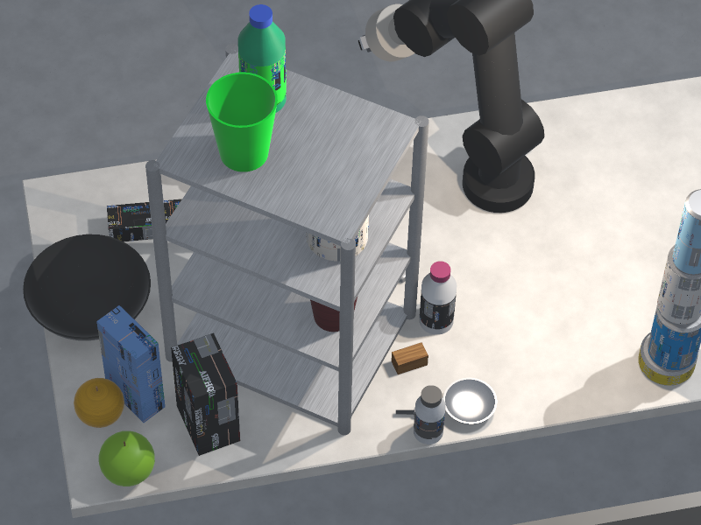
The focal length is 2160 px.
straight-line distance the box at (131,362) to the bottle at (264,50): 0.52 m
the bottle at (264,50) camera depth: 2.79 m
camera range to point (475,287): 3.30 m
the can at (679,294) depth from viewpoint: 3.03 m
